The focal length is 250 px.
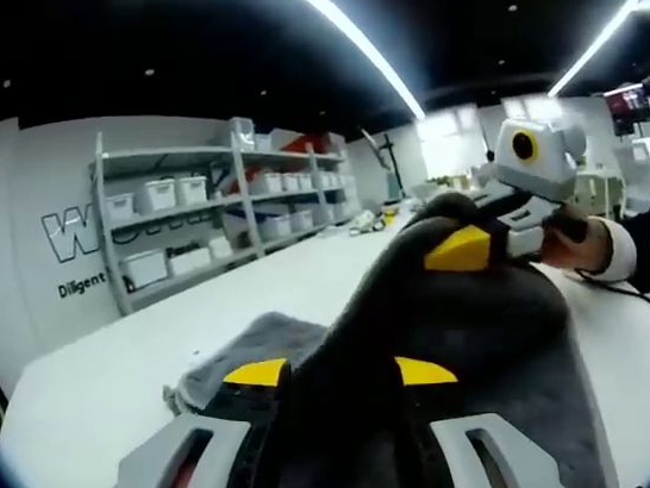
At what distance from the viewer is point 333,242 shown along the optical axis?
3.697ft

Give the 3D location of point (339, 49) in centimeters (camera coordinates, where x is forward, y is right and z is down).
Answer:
(248.6, 15.7, -244.2)

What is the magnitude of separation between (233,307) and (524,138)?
56.8 cm

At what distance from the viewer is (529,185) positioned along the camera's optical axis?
6.14 inches

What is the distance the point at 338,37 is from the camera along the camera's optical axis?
223.3 centimetres

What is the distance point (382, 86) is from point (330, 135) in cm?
181.9

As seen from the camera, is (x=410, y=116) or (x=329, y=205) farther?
(x=410, y=116)

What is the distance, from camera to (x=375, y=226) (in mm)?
1155

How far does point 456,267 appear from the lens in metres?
0.148

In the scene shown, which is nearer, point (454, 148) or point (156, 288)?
point (156, 288)

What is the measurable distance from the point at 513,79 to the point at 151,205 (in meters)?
6.106

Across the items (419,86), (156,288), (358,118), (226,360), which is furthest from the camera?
(358,118)

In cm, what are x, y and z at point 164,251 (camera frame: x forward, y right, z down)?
(228.9, -169.0, 7.2)

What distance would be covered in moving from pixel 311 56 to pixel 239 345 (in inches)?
130.88

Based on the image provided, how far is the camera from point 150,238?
216.1 centimetres

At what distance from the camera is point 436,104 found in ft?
16.096

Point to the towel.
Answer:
(475, 333)

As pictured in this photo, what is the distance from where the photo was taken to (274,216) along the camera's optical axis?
377.3 cm
